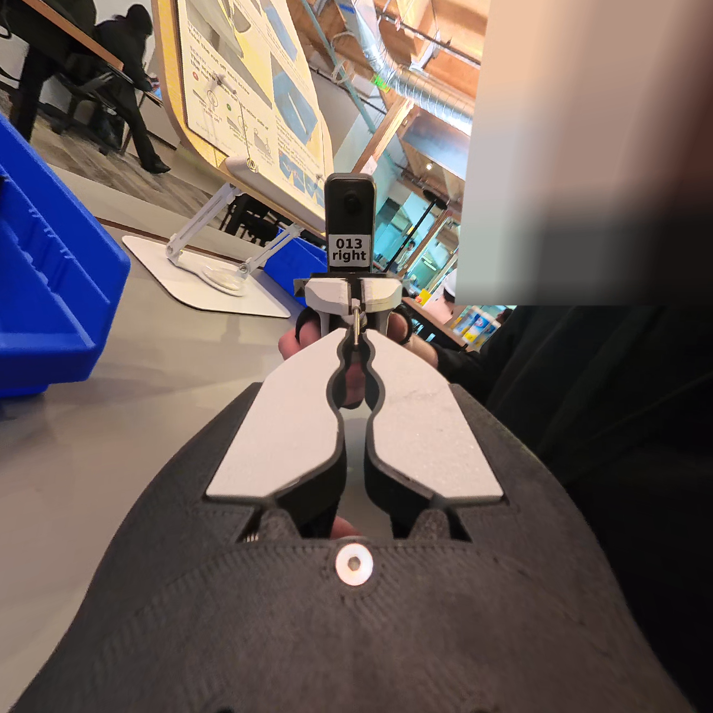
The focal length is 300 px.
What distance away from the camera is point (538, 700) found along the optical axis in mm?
37

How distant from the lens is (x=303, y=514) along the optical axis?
0.071 metres

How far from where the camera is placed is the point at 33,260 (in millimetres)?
191

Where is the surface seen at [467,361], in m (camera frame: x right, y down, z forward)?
(0.150, 0.007, 0.403)

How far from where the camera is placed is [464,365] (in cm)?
38.6

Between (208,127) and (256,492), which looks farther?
(208,127)

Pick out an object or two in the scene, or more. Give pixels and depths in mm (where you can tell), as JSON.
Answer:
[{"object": "grey table", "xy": [77, 443], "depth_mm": 173}, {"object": "blue bin", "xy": [46, 293], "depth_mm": 184}, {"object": "tilted instruction board", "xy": [247, 88], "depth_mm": 360}, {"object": "thin silver screw", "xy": [357, 323]}]

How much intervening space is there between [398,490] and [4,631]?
161mm

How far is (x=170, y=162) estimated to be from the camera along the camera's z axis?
4451 mm

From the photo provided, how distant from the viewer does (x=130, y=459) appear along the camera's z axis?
184 mm

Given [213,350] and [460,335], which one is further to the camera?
[460,335]

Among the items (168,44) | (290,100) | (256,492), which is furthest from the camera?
(290,100)

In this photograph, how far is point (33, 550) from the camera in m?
0.130

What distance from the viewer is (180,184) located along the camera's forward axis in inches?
166.63

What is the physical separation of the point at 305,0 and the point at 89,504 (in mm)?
5869

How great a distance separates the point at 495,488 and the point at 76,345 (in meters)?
0.210

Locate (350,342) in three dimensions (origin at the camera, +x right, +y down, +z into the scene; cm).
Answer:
(-0.3, -0.6, 11.8)

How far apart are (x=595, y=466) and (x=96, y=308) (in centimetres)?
32.4
